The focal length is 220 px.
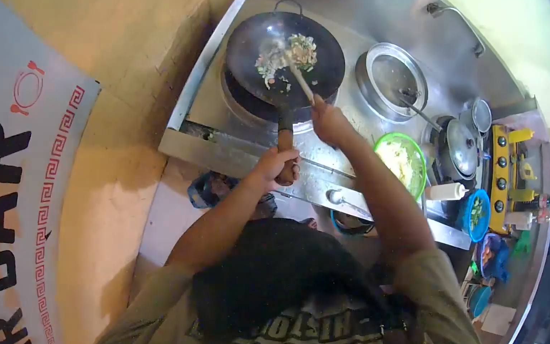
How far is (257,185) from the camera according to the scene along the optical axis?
17.82 inches

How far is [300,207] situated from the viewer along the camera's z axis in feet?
4.671

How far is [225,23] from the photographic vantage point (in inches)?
25.97

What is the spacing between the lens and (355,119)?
72.0 centimetres

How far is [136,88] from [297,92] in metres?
0.601

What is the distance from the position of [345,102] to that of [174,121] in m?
0.582

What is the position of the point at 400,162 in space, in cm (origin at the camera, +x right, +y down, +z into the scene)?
(41.7, -3.4, 65.0)

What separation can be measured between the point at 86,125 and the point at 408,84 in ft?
3.781

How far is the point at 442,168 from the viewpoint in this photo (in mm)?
698

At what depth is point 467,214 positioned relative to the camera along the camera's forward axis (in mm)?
674

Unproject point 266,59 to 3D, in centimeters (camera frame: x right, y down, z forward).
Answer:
(-2.4, -36.0, 64.7)

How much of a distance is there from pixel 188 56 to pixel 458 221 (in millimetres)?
1510

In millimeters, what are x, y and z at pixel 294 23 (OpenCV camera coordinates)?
(74, -495, 618)

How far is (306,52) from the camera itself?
64.9 centimetres

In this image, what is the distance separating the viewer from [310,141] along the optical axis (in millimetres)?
706

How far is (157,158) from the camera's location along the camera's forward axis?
3.530 feet

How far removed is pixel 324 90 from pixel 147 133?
2.506ft
